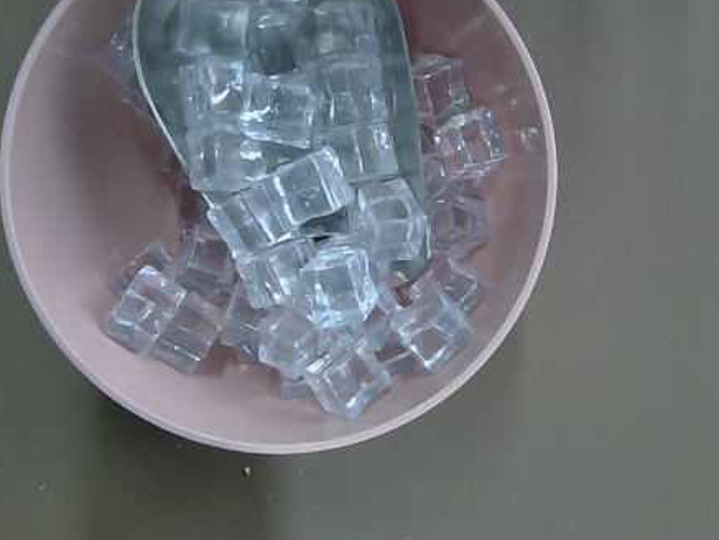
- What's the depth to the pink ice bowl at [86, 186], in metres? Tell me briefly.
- 0.317 metres, roughly.
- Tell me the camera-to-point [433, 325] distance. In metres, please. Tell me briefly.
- It's about 0.294 metres away.
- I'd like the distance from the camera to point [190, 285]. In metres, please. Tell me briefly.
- The depth is 0.318 metres.
